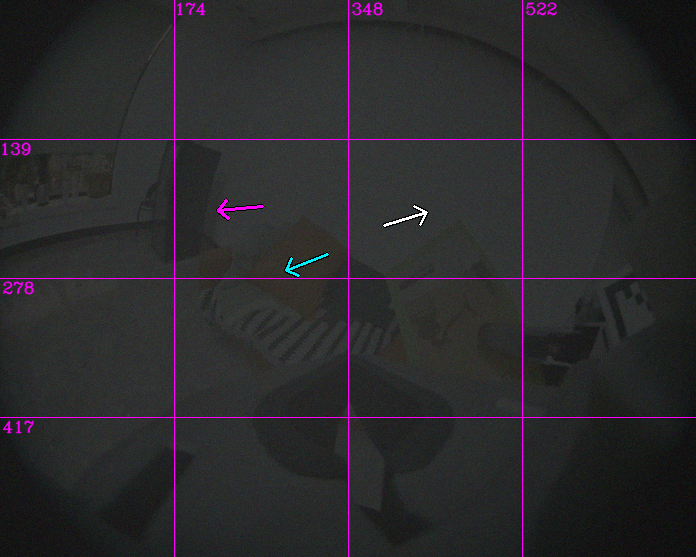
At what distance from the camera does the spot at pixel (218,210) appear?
approx. 140.7 cm
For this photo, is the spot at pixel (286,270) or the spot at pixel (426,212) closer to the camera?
the spot at pixel (286,270)
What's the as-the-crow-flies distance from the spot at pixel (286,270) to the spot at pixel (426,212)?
approx. 84.4 cm
